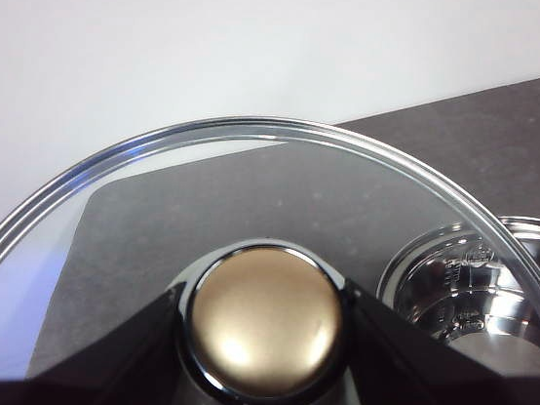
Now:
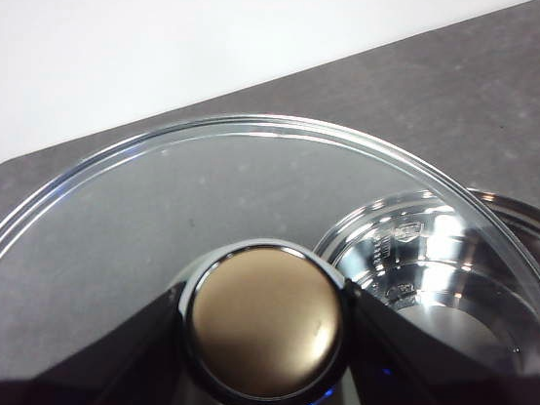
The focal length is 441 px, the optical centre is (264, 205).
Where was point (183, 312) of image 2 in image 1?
on the gripper
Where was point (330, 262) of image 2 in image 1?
[404, 279]
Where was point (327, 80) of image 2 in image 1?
[402, 125]
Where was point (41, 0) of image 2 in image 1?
[163, 46]
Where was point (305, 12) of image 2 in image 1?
[385, 63]
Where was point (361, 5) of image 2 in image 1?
[438, 59]
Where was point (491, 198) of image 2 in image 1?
out of view
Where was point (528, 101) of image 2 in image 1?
out of view
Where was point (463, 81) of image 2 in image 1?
[536, 132]
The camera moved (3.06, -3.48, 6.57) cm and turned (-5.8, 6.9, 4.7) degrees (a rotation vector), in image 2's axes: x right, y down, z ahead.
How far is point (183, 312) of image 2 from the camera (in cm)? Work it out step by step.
Match in image 1: it moves with the camera, so can't triangulate
Depth by eye ≈ 11.3 cm
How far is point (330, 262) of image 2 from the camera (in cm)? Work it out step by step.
Match in image 1: (404, 279)
Lens distortion: small
With the camera's turn undone = (404, 279) rotated by (5.8, -6.9, -4.7) degrees = (350, 223)
Parallax in y = 223 - 262 = -39 px
Pixels from centre = 223 - 205 = 18 px
Depth = (focal length * move down - pixels from centre * move ahead) / parallax = (441 * (-3.48) - 18 * 6.57) / (-39) = (-1534.68 - 118.26) / (-39) = -1652.94 / (-39) = 42.4 cm
